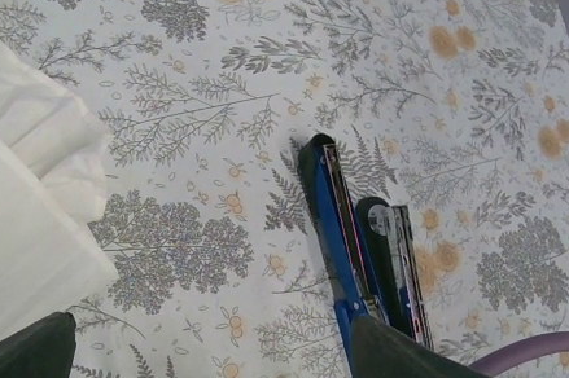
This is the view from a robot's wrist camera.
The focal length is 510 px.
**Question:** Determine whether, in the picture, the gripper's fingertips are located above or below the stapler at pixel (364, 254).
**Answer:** below

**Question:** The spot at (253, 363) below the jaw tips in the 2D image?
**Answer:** yes

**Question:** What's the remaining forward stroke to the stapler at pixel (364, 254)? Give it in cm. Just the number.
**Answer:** 18.7

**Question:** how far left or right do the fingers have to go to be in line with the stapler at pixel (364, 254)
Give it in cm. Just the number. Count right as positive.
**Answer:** +12.1

